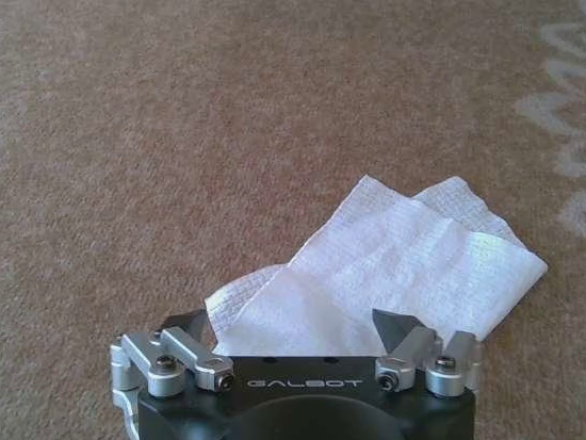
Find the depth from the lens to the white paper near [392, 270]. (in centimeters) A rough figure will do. About 24 cm
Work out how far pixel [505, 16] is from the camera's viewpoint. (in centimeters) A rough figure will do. About 38 cm
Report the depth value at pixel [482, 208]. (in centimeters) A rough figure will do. About 27 cm
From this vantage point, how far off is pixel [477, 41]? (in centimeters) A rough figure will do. About 36 cm
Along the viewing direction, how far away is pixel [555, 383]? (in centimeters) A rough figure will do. About 22 cm
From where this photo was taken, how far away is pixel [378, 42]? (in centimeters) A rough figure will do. About 36 cm
